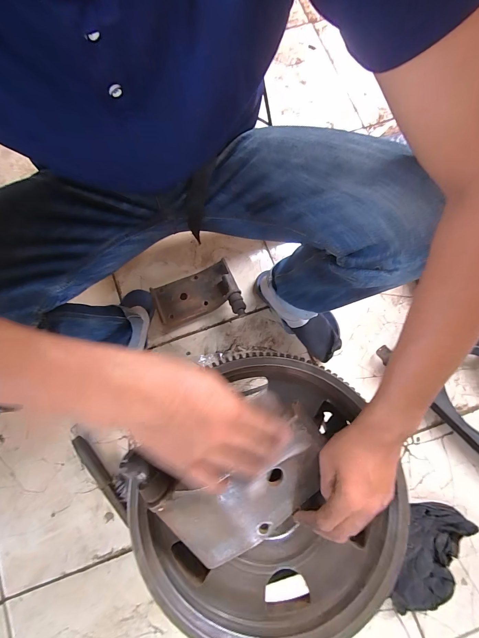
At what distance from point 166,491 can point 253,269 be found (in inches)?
21.32

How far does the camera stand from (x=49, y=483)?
2.054ft

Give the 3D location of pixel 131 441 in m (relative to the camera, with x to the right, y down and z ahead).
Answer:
(-0.255, 0.289, 0.650)

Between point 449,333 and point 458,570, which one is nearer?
point 449,333

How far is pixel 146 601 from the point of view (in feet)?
1.890

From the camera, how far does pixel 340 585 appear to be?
0.317 metres

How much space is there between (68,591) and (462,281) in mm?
883

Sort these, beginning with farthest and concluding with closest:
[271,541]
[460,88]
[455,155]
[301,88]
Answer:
[301,88], [271,541], [455,155], [460,88]

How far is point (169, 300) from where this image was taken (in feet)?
2.250

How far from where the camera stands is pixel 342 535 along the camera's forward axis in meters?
0.275

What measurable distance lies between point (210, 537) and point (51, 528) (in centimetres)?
53.6

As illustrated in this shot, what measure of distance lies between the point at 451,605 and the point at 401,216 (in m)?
0.839

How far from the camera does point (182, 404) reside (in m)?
0.200

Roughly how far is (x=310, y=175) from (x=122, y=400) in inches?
10.81

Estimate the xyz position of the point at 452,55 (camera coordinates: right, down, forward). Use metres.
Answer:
(0.124, -0.153, 0.160)

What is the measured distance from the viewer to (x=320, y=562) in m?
0.329

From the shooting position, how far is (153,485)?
29.5 centimetres

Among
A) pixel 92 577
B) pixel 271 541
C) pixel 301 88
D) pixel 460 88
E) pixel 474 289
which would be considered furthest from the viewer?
pixel 301 88

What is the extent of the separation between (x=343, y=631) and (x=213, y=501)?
187 mm

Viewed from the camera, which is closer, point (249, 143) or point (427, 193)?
point (427, 193)

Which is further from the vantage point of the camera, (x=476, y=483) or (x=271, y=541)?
(x=476, y=483)

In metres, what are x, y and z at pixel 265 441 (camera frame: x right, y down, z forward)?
(0.024, 0.113, 0.254)

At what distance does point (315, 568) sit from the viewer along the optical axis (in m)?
0.327
